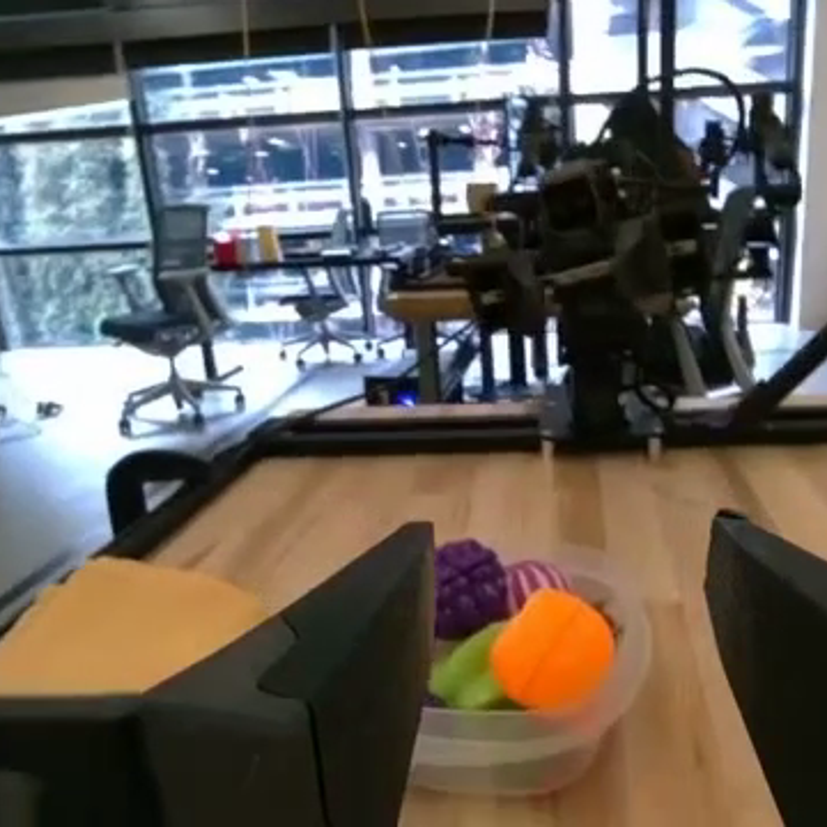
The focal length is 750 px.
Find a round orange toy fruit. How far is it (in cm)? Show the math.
Pixel: (552, 651)
Edge pixels: (518, 704), (588, 605)
Span in pixels = √((588 − 518)² + (704 − 605)²) = 121 px
Actual span ≈ 5.1 cm
Distance from the camera = focal length × actual span / span in pixels = 750 × 5.1 / 121 = 31.6 cm
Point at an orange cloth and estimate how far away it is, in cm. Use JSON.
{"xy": [118, 628], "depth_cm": 42.4}
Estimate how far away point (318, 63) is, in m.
4.465
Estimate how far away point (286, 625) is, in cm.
7.2
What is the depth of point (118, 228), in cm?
474.8
